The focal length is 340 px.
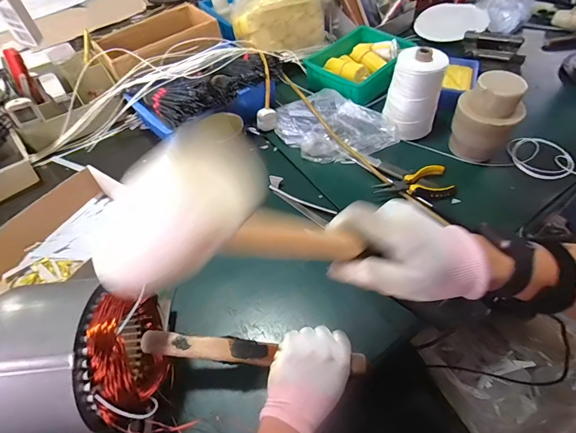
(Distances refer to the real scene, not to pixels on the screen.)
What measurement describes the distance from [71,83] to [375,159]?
721 millimetres

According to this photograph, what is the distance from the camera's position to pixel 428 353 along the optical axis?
0.79m

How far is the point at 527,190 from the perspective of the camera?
27.77 inches

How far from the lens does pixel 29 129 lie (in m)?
0.73

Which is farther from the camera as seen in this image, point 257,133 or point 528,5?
point 528,5

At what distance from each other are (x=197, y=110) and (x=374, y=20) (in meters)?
0.67

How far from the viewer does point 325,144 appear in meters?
0.71

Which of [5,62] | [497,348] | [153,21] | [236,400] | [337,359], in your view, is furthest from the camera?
[497,348]

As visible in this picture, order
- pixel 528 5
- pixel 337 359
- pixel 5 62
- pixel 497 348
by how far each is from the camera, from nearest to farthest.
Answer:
pixel 337 359, pixel 5 62, pixel 497 348, pixel 528 5

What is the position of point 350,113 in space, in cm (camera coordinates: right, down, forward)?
(12.6, -20.9, 69.0)

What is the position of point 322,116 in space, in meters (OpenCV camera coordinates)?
(0.074, -0.218, 0.741)

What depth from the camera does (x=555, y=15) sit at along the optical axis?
3.569 ft

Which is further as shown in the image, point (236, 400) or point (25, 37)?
point (25, 37)

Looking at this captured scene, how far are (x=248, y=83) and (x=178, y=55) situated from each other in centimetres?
17.9

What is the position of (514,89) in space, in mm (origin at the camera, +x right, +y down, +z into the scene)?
(406, -227, 610)

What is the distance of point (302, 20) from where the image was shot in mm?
914

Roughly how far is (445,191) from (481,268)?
0.40 metres

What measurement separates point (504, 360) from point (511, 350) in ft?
0.11

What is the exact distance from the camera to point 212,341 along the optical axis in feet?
1.39

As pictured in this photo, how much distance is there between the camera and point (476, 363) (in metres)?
0.91

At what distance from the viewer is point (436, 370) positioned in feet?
2.46

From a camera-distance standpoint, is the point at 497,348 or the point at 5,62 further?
the point at 497,348

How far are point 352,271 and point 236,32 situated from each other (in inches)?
32.67
